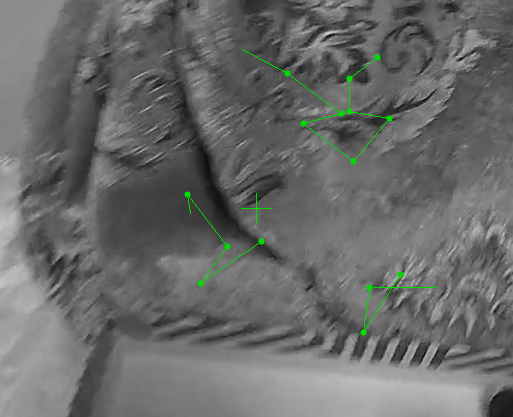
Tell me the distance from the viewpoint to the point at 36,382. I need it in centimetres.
approximately 25.8 cm

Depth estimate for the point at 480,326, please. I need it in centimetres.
approximately 26.0 cm

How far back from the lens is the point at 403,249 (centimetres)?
approximately 28.8 cm

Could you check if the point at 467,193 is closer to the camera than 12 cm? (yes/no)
no

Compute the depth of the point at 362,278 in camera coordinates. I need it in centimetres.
approximately 28.7 cm

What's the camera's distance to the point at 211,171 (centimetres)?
approximately 29.5 cm

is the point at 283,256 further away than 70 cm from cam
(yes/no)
no

